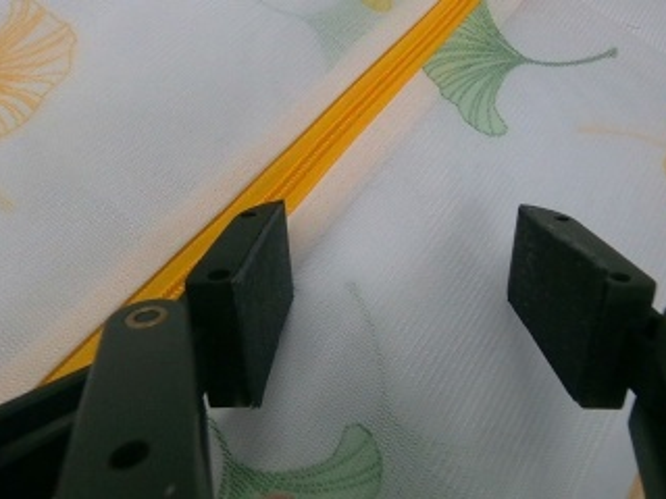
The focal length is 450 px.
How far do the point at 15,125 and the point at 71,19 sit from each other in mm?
36

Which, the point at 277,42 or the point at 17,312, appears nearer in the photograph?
the point at 17,312

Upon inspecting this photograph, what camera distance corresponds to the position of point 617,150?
123 mm

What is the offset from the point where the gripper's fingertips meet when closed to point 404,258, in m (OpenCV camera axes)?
(0.004, 0.007, 0.005)

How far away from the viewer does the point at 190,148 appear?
0.12 meters

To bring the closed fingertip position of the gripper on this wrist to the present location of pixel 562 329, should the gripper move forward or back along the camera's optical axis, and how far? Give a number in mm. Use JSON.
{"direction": "back", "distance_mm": 29}

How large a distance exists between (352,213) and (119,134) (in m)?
0.06

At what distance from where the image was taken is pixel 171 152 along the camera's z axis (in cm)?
11.9

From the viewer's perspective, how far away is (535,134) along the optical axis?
12.4cm

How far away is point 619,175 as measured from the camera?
0.12m

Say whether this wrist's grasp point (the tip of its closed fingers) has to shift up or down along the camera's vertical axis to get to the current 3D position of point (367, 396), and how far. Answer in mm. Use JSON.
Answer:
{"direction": "down", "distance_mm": 37}

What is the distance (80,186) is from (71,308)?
31mm

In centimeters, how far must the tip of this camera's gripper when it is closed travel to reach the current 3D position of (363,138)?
3.0

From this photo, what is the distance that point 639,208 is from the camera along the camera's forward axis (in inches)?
4.62

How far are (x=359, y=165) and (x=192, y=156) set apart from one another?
4.3 cm

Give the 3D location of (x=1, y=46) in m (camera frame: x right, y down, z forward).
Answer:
(-0.088, -0.054, 0.127)

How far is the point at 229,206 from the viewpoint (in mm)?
114

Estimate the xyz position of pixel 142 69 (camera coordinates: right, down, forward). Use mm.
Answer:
(-51, -49, 127)

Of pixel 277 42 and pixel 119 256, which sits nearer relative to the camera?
pixel 119 256

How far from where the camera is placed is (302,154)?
120 millimetres

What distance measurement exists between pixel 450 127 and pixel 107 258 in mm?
93

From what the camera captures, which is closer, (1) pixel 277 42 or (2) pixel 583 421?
(2) pixel 583 421

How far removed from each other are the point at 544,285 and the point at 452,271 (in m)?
0.03

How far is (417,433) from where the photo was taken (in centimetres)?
9.8

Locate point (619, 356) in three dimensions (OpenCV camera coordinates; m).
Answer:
(0.047, 0.018, 0.070)
